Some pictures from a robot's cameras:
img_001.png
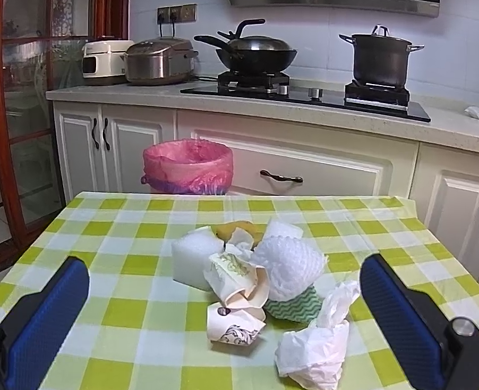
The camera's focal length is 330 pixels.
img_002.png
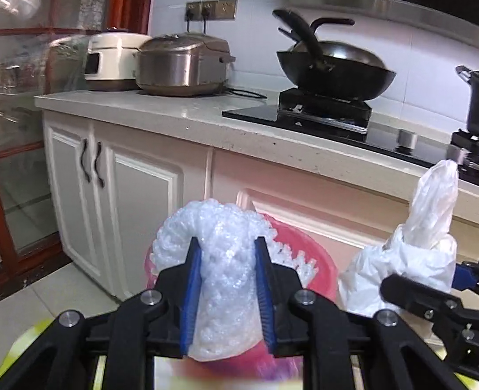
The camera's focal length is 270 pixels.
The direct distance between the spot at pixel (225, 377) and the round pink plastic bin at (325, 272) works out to 179 mm.
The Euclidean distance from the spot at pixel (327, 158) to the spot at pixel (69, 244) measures 1068 mm.
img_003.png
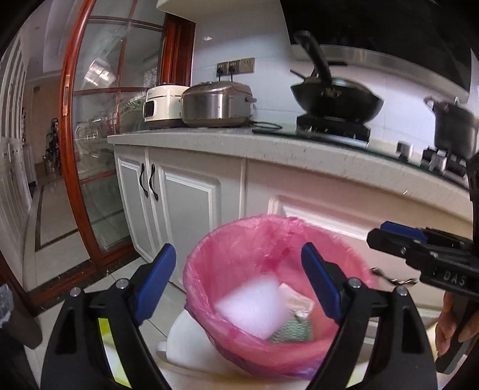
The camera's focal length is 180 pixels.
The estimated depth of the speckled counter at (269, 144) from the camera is 299 mm.
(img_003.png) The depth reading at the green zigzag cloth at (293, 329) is 238 mm.
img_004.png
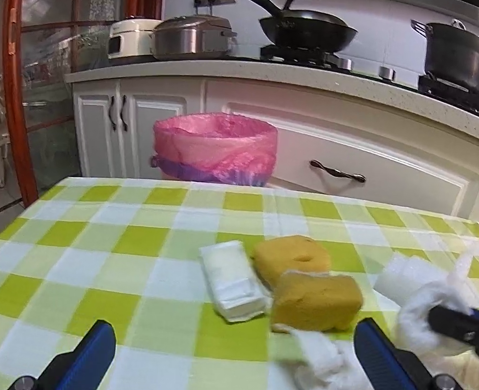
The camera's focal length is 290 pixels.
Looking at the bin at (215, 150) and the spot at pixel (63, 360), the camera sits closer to the spot at pixel (63, 360).
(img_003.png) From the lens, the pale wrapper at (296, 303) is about 303 mm away.
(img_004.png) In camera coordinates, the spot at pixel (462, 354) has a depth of 183 mm.
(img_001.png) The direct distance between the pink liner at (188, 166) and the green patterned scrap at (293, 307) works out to 478 mm.
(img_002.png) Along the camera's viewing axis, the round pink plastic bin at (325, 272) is 334 mm out.
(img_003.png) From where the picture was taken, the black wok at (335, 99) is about 370 mm away.
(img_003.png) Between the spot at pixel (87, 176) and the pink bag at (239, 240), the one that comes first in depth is the pink bag at (239, 240).
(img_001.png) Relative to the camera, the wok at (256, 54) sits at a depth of 1026 mm.
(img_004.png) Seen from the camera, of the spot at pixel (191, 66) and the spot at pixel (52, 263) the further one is the spot at pixel (191, 66).
